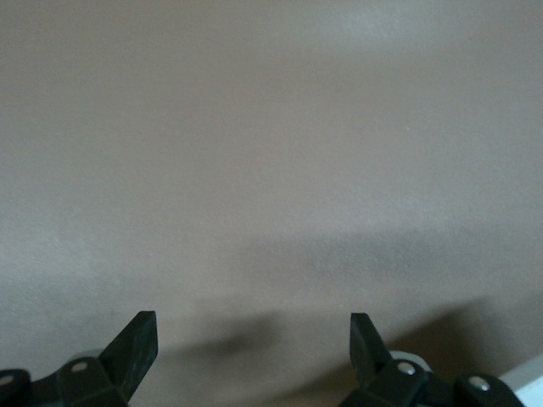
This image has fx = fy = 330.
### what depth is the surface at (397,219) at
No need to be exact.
Estimated at 23 cm.

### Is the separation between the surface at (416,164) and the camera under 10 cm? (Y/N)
N.

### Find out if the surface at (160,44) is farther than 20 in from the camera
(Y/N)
N.

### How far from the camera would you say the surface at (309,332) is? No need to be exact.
It's roughly 21 cm from the lens.

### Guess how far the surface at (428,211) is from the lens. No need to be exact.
Roughly 24 cm.

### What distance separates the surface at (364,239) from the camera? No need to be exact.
Its depth is about 22 cm.

